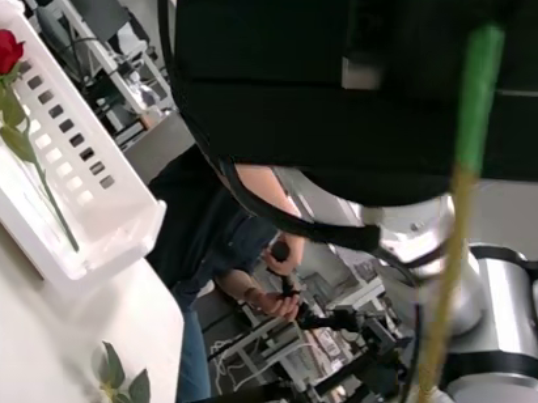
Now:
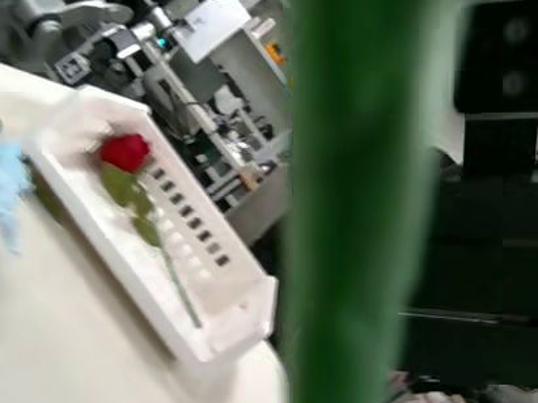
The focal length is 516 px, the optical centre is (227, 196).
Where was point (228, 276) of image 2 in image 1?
[112, 198]
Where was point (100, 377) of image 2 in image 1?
out of view
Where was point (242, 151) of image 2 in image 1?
[145, 94]
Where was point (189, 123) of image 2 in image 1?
[89, 63]
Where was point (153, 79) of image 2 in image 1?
[51, 14]
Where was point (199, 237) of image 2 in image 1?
[81, 155]
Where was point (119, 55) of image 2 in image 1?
out of view
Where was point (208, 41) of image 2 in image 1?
out of view
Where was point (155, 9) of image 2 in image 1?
out of view
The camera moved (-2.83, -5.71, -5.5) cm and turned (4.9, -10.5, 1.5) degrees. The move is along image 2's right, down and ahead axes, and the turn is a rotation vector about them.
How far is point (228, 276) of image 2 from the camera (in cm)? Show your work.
Same point in image 1: (112, 198)
Lens distortion: small
Without the rotation = (112, 198) rotated by (-4.9, 10.5, -1.5) degrees = (209, 244)
Shift in y = 244 - 276 = -32 px
Pixels from centre = 244 - 196 = 48 px
Depth = (focal length * move down - pixels from centre * move ahead) / shift = (516 * (-5.71) - 48 * (-5.5)) / (-32) = (-2946.36 - (-264)) / (-32) = -2682.36 / (-32) = 83.8 cm
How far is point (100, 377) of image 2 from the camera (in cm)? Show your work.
Same point in image 1: out of view, so can't triangulate
Estimated depth: about 47.1 cm
